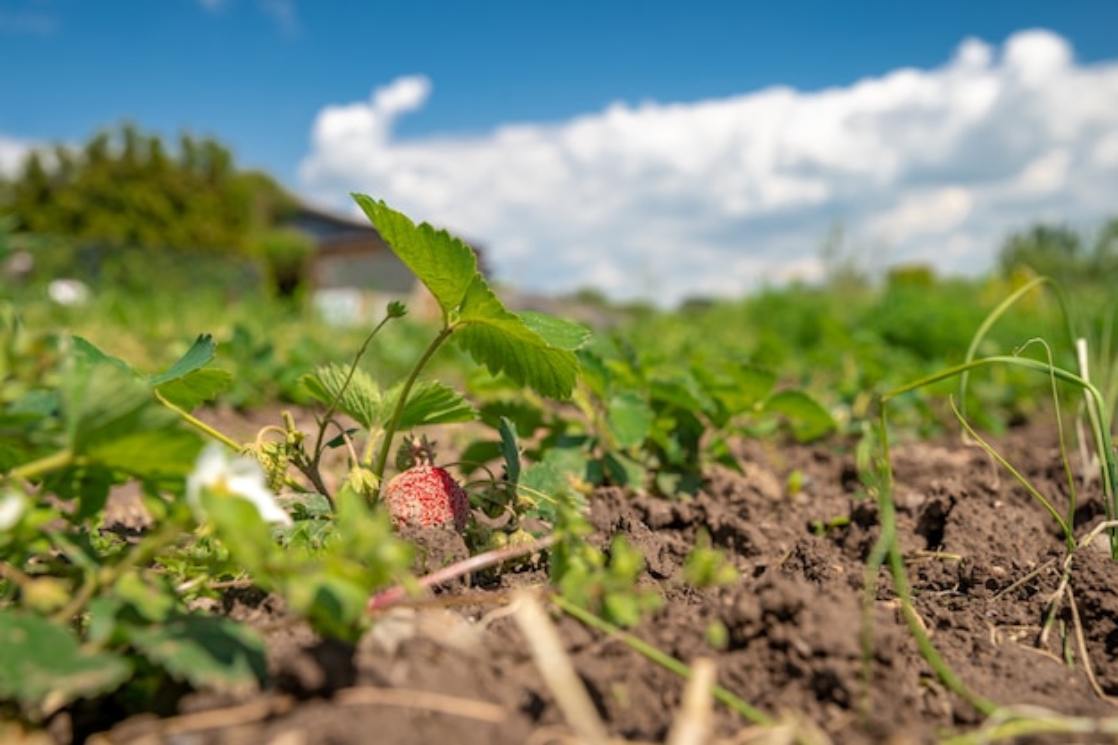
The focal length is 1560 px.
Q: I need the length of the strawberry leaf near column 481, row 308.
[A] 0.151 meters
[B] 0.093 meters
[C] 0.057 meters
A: B
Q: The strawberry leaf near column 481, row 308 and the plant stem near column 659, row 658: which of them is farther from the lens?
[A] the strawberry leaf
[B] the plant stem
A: A
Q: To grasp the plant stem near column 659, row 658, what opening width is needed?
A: 0.003 meters.
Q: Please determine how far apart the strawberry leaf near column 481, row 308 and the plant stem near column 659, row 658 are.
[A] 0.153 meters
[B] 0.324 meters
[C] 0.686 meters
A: A
